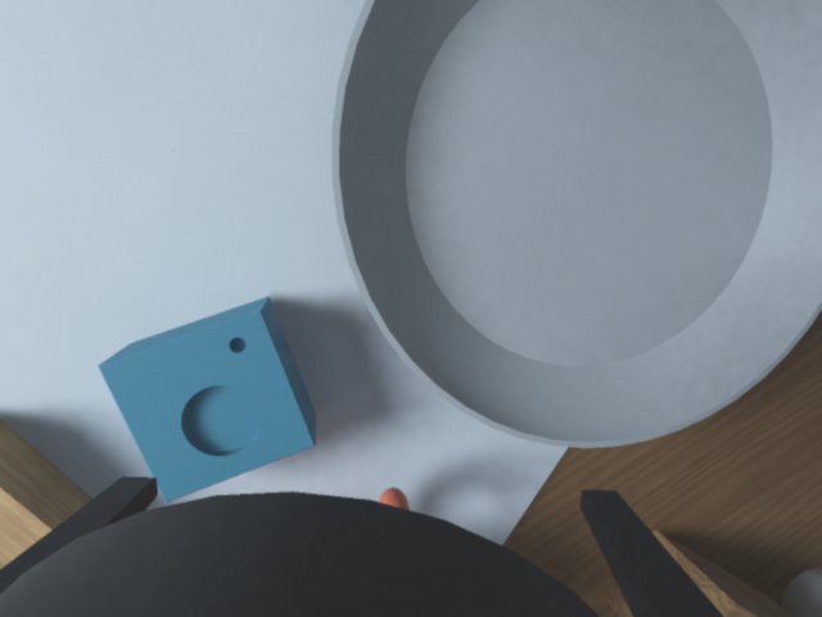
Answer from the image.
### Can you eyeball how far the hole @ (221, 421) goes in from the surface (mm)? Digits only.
4

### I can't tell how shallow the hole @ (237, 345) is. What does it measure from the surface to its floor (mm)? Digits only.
3

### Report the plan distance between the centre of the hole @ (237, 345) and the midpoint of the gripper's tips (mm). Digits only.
41

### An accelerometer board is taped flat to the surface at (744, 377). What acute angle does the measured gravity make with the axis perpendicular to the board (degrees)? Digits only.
48

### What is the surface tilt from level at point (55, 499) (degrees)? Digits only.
90

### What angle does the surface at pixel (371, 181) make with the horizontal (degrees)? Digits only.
36

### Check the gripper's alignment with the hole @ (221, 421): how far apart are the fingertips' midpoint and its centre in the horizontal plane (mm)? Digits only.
54

